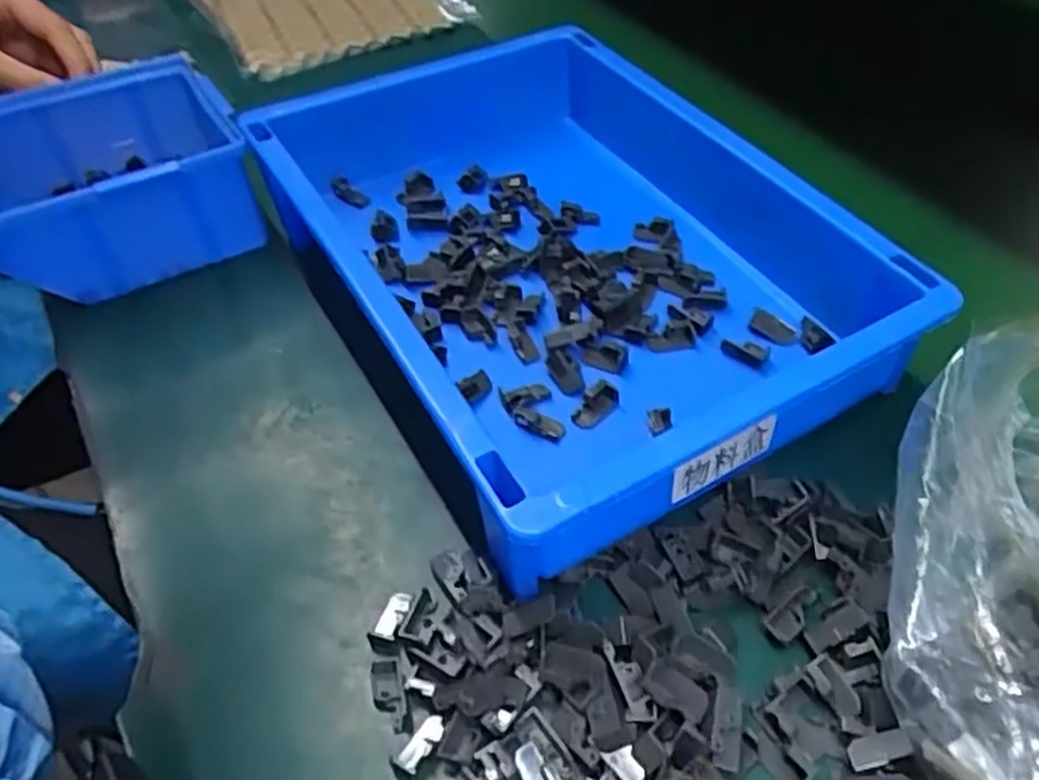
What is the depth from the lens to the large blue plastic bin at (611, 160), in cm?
38.8
